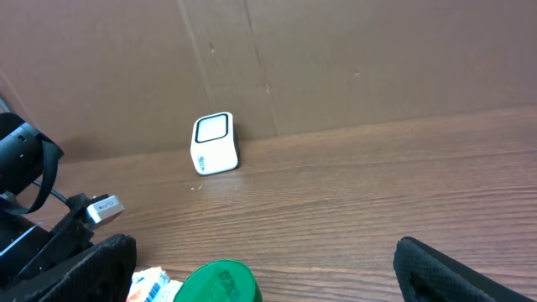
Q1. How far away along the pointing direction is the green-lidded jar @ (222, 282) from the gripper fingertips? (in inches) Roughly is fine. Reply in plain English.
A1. Along the gripper's pointing direction, the green-lidded jar @ (222, 282) lies ahead of the fingertips by 3 in.

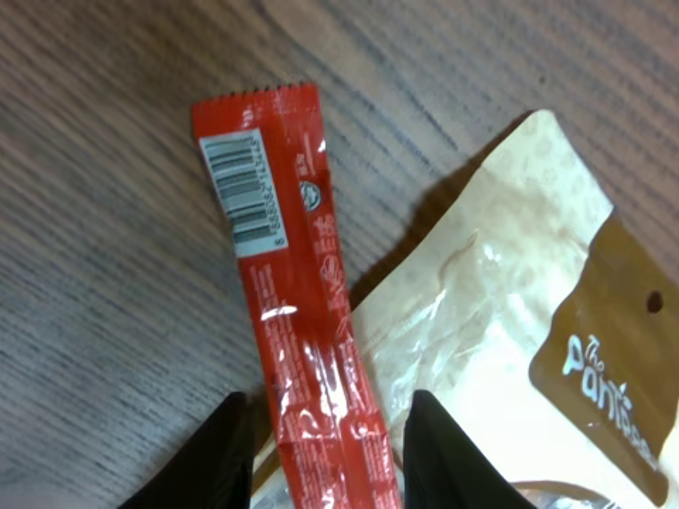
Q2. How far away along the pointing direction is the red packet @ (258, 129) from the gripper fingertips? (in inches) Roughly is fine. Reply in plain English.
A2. Along the gripper's pointing direction, the red packet @ (258, 129) lies ahead of the fingertips by 2 in.

